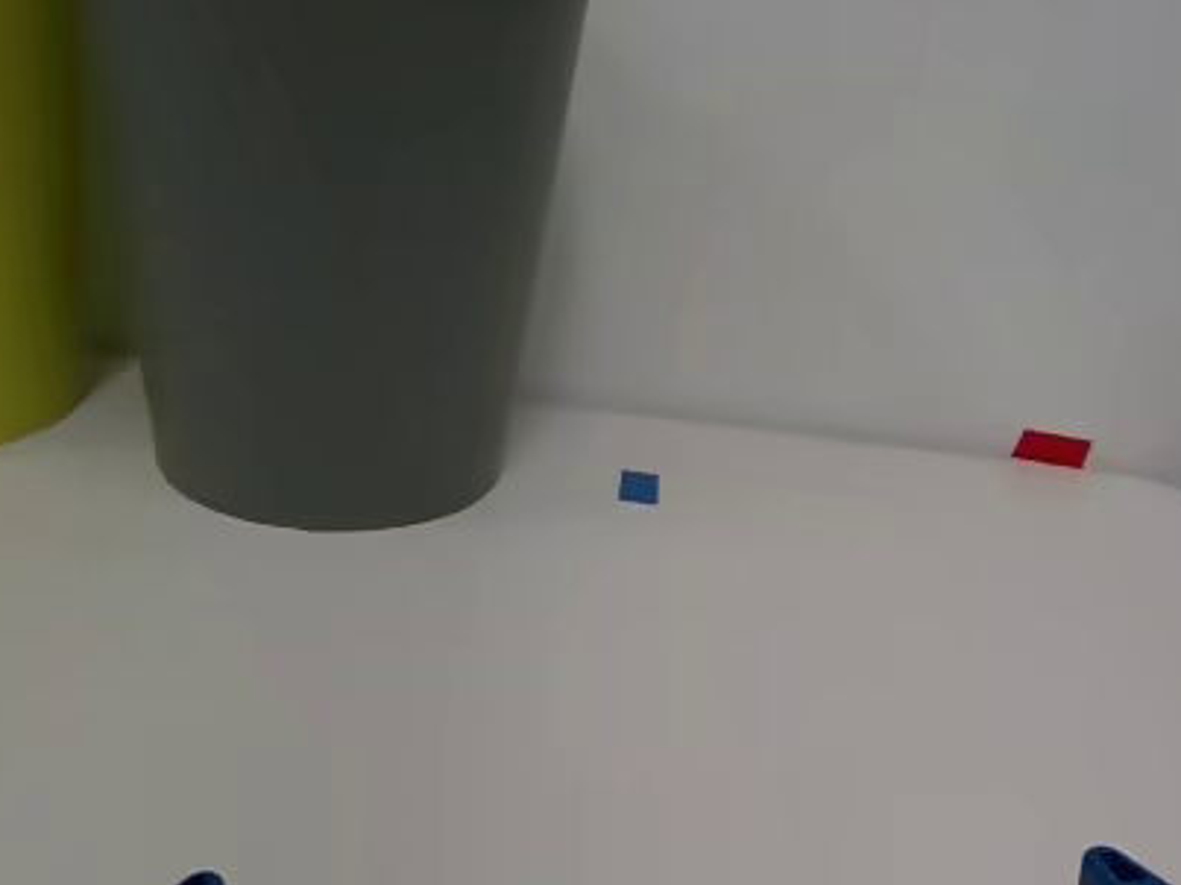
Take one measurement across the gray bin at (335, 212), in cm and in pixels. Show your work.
Physical size: about 16.5 cm
Opposite edges: (114, 197), (534, 258)
Size in the image = sqrt((534 - 114)^2 + (258 - 197)^2) = 424 px
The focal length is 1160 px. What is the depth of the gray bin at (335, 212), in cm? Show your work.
Depth = focal length * physical size / size in the image = 1160 * 16.5 / 424 = 45.1 cm
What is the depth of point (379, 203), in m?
0.418
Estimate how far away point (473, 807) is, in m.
0.340
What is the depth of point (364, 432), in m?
0.466
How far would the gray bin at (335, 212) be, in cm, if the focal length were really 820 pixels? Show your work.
Depth = focal length * physical size / size in the image = 820 * 16.5 / 424 = 31.9 cm
